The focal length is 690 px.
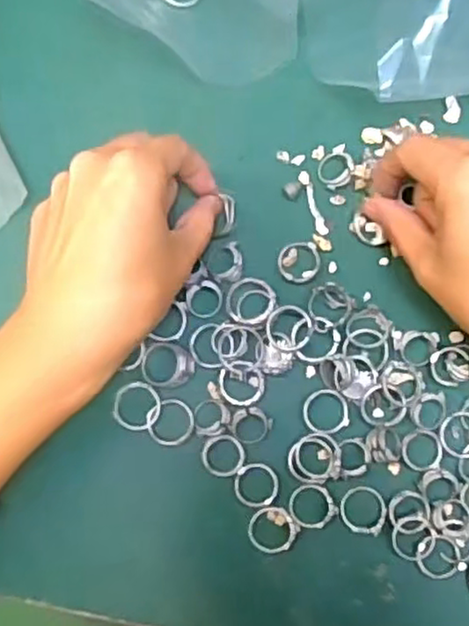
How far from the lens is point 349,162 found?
1.146ft

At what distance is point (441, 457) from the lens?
325 mm

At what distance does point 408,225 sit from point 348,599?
0.575 ft

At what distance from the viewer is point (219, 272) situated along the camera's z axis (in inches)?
13.47

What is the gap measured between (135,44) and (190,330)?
152mm

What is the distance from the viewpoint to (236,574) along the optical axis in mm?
319

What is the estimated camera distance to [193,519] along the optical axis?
0.324m

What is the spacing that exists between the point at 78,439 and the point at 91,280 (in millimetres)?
92

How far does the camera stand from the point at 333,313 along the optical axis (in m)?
0.337

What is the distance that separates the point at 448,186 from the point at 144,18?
0.184 m

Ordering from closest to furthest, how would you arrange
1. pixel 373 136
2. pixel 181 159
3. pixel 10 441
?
pixel 10 441 < pixel 181 159 < pixel 373 136

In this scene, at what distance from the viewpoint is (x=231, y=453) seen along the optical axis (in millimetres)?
328

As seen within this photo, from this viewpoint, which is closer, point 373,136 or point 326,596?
point 326,596

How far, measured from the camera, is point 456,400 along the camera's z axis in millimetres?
331

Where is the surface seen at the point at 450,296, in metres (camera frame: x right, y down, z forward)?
(0.090, -0.006, 0.288)

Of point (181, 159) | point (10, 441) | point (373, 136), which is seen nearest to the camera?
point (10, 441)

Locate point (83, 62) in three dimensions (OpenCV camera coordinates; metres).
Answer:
(-0.077, -0.127, 0.368)

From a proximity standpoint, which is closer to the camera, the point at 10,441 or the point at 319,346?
the point at 10,441

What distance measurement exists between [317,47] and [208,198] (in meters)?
0.096

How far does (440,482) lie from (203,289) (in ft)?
0.480

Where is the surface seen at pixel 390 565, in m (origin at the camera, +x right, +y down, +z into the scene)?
(0.074, 0.120, 0.318)

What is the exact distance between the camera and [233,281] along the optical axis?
1.123 ft

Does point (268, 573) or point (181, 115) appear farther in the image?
point (181, 115)
